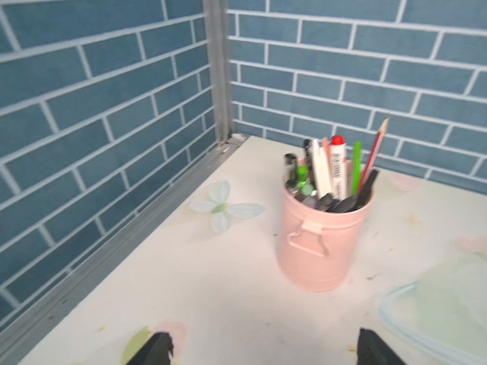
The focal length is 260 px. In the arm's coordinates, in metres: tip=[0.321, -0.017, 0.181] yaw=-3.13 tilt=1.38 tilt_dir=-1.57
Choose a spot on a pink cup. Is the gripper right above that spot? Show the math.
Pink cup: at (317, 247)
Spot straight below the gripper: below the picture
Gap right in the picture ≈ 0.060 m
Gap up in the picture ≈ 0.126 m
Picture right, in the arm's axes = (cos(yaw), sin(yaw)) = (cos(-3.13), sin(-3.13)) = (-1.000, -0.012)
Picture up, in the arm's axes = (-sin(yaw), cos(yaw)) = (0.012, -1.000)
Move = gap right · picture right + gap up · picture up = 0.060 · (-1.000, -0.012) + 0.126 · (0.012, -1.000) = (-0.058, -0.127) m
Target = tip + move = (0.321, -0.017) + (-0.058, -0.127) = (0.263, -0.144) m
Distance to move = √((-0.058)² + (-0.127)²) = 0.140 m
Lined up (within 0.02 m)? 0.140 ≥ 0.02, so no
